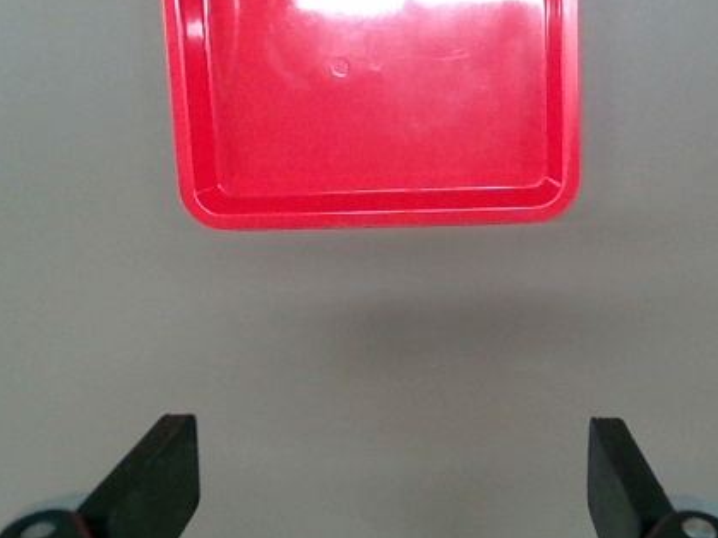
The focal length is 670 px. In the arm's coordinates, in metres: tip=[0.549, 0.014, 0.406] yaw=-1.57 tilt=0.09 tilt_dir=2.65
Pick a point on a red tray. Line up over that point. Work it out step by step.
Red tray: at (372, 48)
Spot straight below the gripper: (446, 171)
Error right in the picture ≈ -0.060 m
Error up in the picture ≈ 0.105 m
Picture right, in the arm's axes = (cos(yaw), sin(yaw)) = (cos(-1.57), sin(-1.57)) = (0.001, -1.000)
Picture up, in the arm's axes = (-sin(yaw), cos(yaw)) = (1.000, 0.001)
Move = error right × picture right + error up × picture up = -0.060 × (0.001, -1.000) + 0.105 × (1.000, 0.001) = (0.105, 0.060) m
Goal = tip + move = (0.549, 0.014) + (0.105, 0.060) = (0.654, 0.074) m
Distance to move = √(0.105² + 0.060²) = 0.121 m
Lined up to begin with (within 0.02 m)? 0.121 ≥ 0.02, so no
